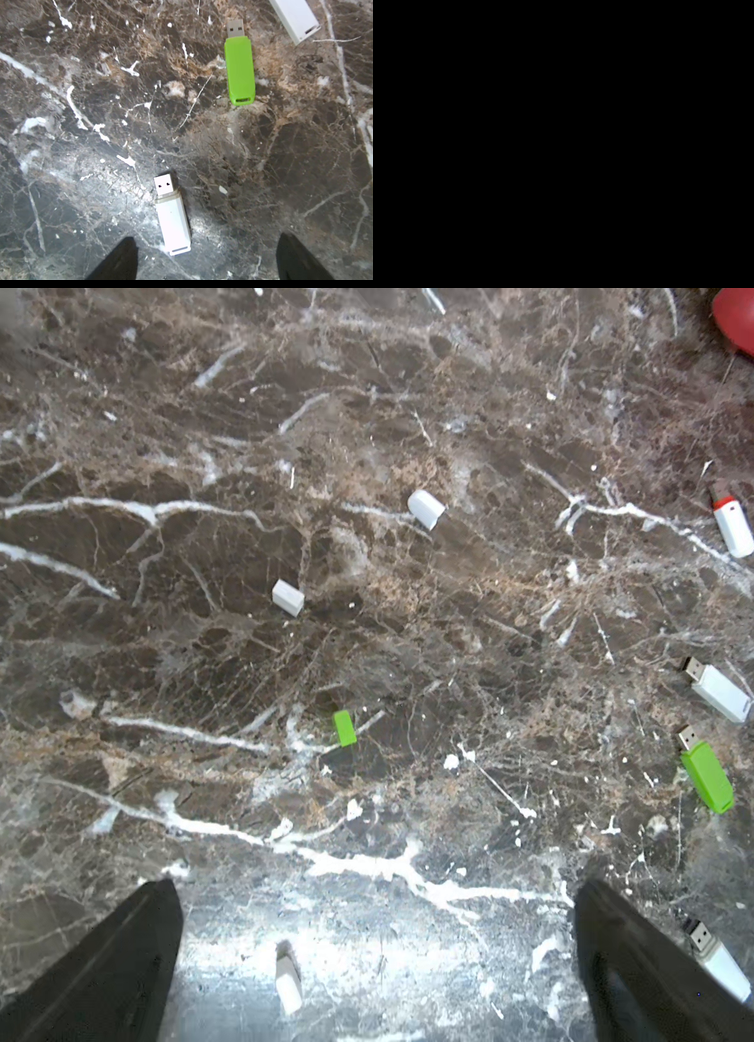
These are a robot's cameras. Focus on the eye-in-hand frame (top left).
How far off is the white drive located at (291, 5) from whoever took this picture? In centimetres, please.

14.3 cm.

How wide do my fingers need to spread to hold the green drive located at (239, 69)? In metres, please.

Around 0.019 m across.

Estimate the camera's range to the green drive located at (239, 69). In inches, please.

Looks like 5.6 in.

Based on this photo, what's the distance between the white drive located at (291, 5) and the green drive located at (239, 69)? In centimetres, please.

It's about 5.6 cm.

